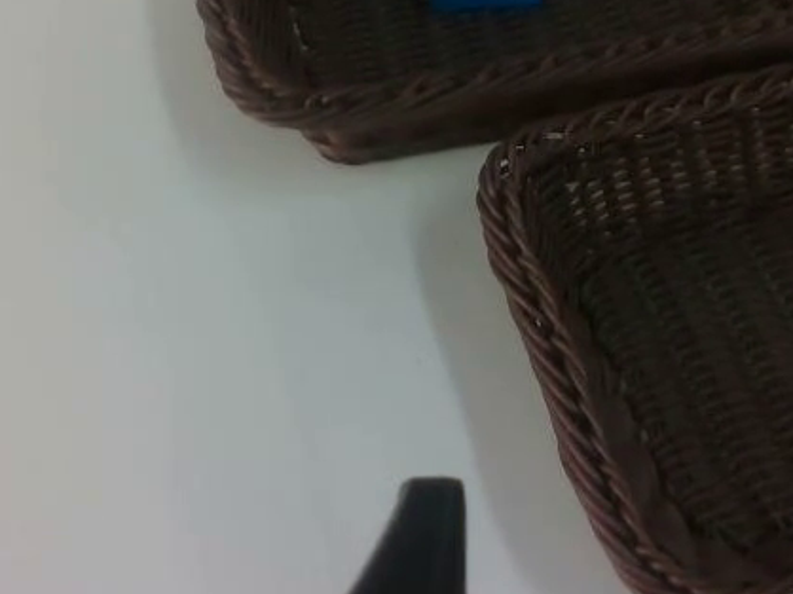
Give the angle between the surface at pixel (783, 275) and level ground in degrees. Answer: Roughly 1 degree.
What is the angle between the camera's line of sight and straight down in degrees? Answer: Roughly 29 degrees.
